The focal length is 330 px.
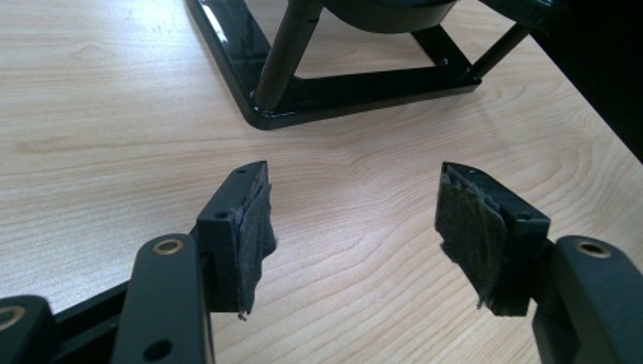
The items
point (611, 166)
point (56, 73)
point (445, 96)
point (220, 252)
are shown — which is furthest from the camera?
point (611, 166)

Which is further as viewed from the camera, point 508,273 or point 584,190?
point 584,190

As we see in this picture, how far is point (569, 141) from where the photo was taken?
1.285 feet

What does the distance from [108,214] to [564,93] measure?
1.847 ft

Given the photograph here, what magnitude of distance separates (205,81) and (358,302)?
0.161 metres

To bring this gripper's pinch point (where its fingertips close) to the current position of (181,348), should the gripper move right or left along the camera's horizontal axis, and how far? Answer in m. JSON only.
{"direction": "left", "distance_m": 0.029}

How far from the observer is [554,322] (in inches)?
2.59

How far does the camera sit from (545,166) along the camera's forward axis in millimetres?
338

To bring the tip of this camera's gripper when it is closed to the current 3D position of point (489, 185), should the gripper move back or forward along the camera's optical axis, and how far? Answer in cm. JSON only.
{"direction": "back", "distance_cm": 2.6}

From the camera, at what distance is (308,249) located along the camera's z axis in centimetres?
18.0

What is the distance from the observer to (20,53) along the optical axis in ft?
0.544

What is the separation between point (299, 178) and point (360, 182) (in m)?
0.043

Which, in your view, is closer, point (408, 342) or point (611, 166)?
point (408, 342)

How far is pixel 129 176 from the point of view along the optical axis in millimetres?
159

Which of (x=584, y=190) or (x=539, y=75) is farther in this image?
(x=539, y=75)

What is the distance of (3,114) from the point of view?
149 mm

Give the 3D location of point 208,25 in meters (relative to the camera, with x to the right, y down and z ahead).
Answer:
(-0.075, -0.104, 0.218)

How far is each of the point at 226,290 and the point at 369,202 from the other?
0.151m

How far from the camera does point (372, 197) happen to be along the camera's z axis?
21.7 centimetres

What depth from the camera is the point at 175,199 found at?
0.163 meters

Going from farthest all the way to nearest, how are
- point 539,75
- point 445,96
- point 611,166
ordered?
point 539,75
point 611,166
point 445,96

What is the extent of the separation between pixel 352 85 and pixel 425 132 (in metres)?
0.076

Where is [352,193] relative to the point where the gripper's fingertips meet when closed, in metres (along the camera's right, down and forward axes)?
(0.010, 0.005, 0.101)

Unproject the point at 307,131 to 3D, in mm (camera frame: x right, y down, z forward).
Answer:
(-10, -34, 222)

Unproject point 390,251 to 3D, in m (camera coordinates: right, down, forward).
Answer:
(0.042, 0.042, 0.202)

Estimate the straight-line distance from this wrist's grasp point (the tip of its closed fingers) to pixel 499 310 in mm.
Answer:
55

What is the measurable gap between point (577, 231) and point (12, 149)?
41.0 cm
